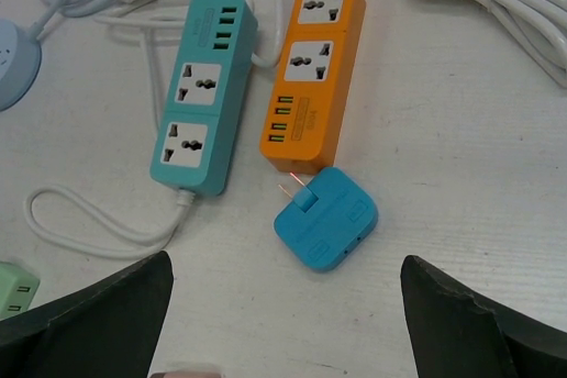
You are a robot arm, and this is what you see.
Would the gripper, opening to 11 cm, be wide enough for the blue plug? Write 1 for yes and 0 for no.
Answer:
1
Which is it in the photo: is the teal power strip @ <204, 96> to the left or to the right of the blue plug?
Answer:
Left.
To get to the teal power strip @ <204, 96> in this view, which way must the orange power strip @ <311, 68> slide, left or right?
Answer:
Left.
